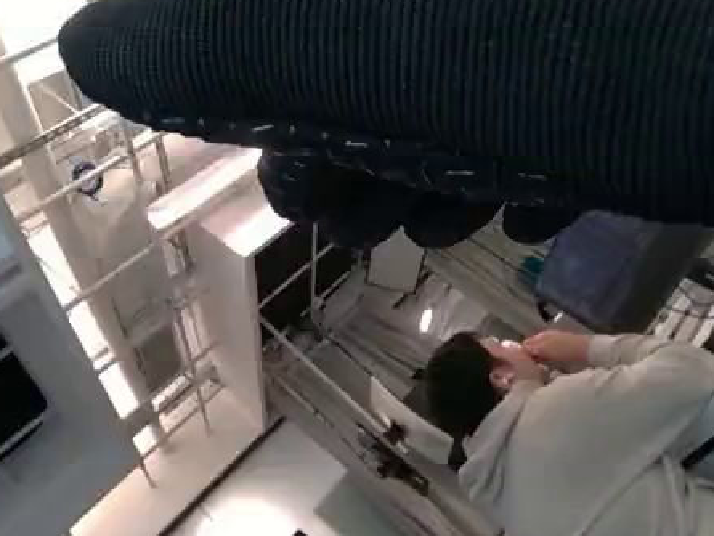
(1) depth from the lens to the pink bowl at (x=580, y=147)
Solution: Not found
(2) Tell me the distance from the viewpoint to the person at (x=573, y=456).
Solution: 1.076m
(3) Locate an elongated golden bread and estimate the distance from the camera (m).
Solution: Not in view
